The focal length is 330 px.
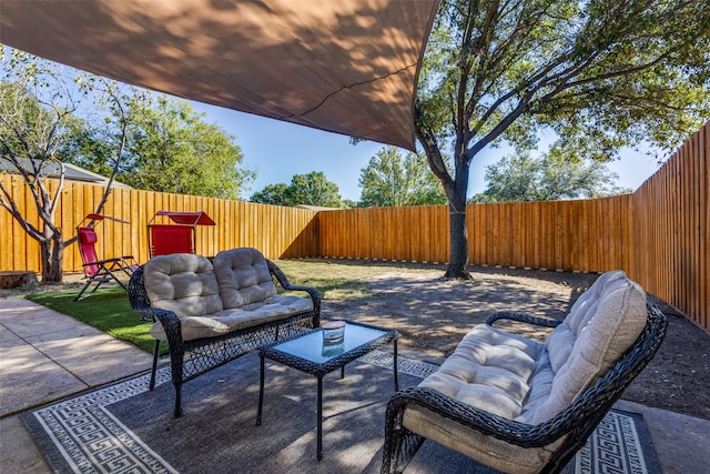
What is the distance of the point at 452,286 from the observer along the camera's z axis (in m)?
6.01

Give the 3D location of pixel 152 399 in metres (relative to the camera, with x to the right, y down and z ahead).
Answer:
(-1.23, 0.98, 2.00)

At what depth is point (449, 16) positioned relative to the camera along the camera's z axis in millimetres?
5812

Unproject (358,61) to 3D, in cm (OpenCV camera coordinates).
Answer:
(2, -91, 172)

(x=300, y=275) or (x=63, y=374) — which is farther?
(x=300, y=275)

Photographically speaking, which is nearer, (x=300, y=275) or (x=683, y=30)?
(x=683, y=30)

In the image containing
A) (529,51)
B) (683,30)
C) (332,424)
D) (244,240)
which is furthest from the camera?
(244,240)

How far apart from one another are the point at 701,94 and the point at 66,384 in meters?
9.29

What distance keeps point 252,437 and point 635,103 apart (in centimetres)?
780

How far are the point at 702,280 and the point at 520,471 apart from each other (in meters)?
3.31

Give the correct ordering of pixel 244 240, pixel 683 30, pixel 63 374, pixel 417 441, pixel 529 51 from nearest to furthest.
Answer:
pixel 417 441 < pixel 63 374 < pixel 683 30 < pixel 529 51 < pixel 244 240

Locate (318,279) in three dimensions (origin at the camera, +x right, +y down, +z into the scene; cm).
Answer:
(-75, 88, 690)

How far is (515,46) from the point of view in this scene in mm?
5965

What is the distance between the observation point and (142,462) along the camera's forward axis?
1.45 meters

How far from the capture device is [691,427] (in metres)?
1.69

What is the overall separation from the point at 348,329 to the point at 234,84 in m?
1.68

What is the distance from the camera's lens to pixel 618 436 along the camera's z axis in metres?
1.62

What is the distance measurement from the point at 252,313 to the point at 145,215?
6.96m

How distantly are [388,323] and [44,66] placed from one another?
24.3 ft

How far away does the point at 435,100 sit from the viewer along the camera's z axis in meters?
6.28

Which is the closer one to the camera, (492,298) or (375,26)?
(375,26)

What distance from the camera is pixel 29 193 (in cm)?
621

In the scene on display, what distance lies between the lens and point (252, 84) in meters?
1.90
